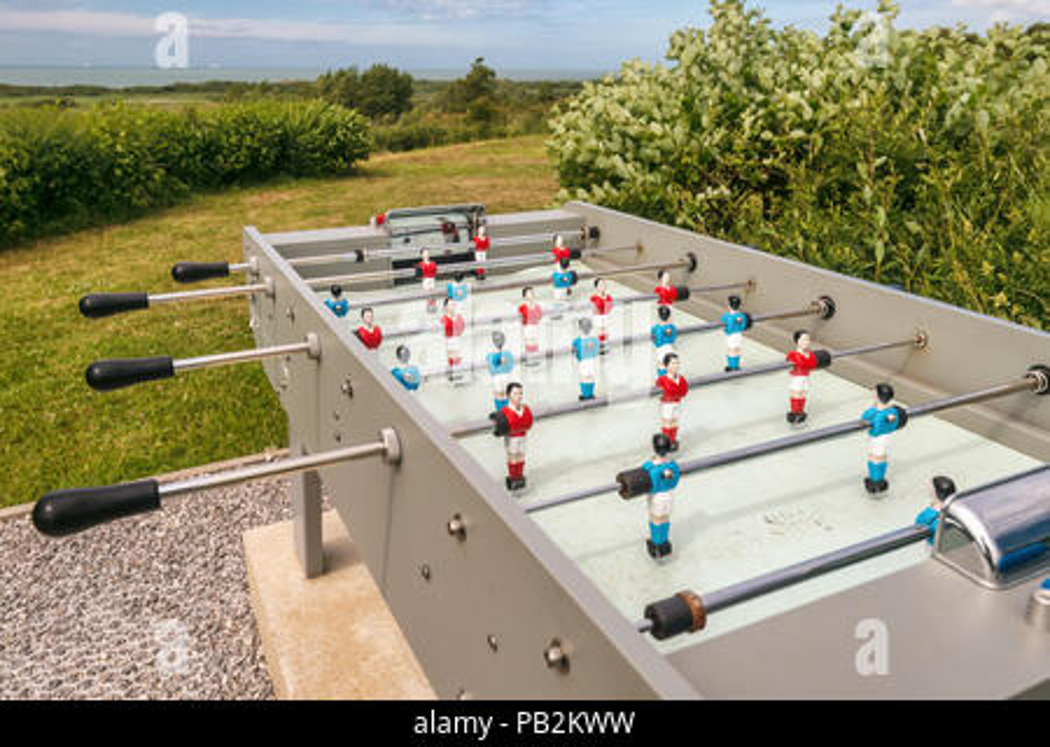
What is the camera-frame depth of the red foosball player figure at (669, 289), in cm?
272.2
